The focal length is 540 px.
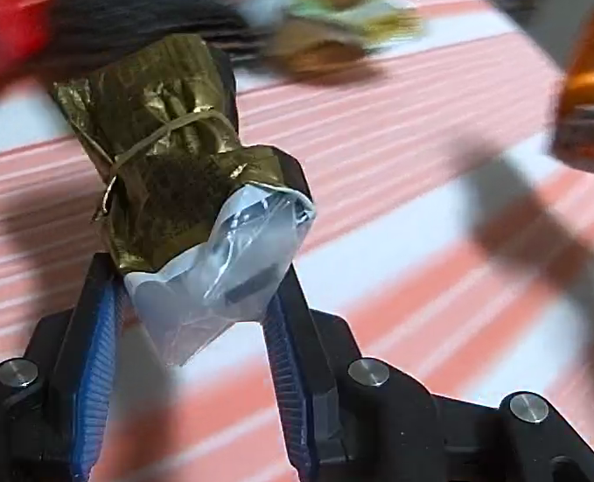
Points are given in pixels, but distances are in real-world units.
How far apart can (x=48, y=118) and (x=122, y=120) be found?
10.6 centimetres

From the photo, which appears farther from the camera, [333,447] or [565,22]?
[565,22]

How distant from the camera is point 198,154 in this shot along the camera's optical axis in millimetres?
105

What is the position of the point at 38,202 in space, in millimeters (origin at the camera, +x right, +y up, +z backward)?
(-92, 12, -177)

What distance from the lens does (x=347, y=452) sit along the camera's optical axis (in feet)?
0.244

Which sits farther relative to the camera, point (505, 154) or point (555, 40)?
point (555, 40)

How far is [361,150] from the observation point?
0.252 m

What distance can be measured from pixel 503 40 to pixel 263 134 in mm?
253

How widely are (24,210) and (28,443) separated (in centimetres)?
12.7

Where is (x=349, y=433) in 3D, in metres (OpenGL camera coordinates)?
(0.009, -0.029, -0.078)

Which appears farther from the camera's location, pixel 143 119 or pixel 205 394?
pixel 205 394

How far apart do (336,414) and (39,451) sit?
0.141ft

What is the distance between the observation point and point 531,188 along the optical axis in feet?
0.929

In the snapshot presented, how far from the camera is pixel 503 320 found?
0.729 ft

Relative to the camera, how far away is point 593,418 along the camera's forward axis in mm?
209

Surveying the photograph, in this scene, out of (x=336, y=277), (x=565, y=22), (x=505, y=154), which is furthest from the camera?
(x=565, y=22)

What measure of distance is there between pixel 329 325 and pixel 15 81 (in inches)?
7.23

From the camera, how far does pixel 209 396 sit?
0.538 feet

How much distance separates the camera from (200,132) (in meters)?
0.109

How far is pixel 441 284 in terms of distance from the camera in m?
0.222

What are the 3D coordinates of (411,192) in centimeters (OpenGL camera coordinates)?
(5.3, 2.1, -24.7)

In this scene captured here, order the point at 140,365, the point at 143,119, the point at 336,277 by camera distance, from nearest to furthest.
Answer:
the point at 143,119
the point at 140,365
the point at 336,277

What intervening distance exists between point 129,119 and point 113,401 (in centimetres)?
8.7
